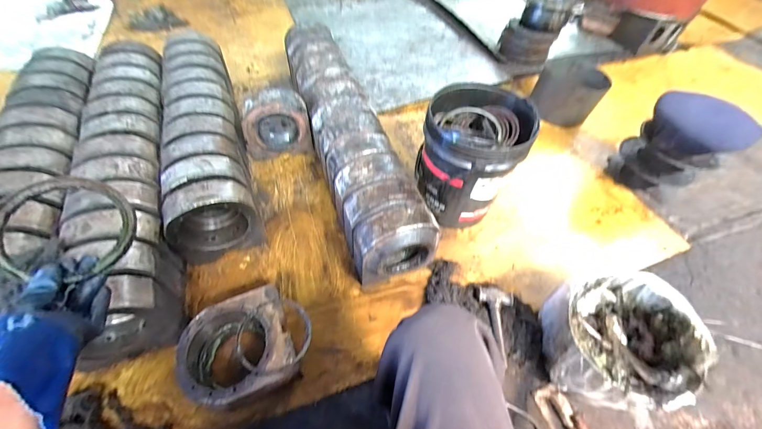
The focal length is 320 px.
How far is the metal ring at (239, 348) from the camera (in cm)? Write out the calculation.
Edges: (244, 368), (305, 310)
Real size ≈ 19.5 cm
Size in the image = √((305 − 244)² + (368 − 310)²) = 84 px
Depth = focal length × real size ÷ size in the image = 320 × 19.5 ÷ 84 = 74.3 cm
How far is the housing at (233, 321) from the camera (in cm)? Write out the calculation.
Edges: (182, 390), (305, 335)
Real size ≈ 32.1 cm
Size in the image = √((305 − 182)² + (390 − 335)²) = 135 px
Depth = focal length × real size ÷ size in the image = 320 × 32.1 ÷ 135 = 76.1 cm
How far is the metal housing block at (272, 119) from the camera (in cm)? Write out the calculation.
Edges: (275, 86), (275, 156)
Real size ≈ 25.1 cm
Size in the image = 156 − 86 = 70 px
Depth = focal length × real size ÷ size in the image = 320 × 25.1 ÷ 70 = 114.7 cm
